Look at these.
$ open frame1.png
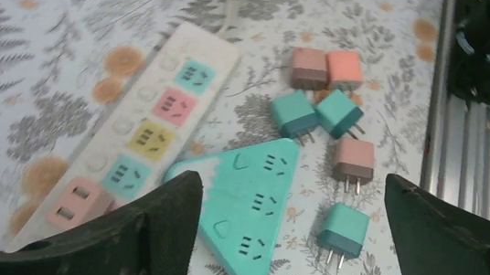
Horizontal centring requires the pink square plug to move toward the left.
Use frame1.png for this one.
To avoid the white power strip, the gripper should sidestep right.
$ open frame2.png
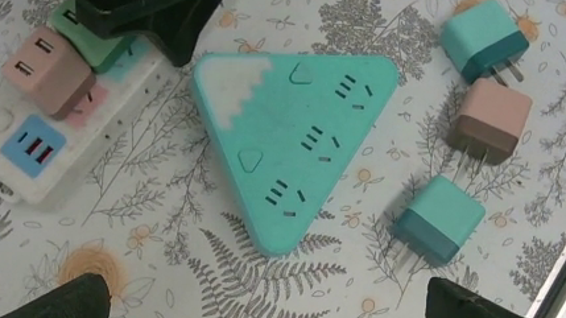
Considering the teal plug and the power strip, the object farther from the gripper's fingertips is the teal plug.
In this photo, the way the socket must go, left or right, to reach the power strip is left.
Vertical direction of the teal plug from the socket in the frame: up
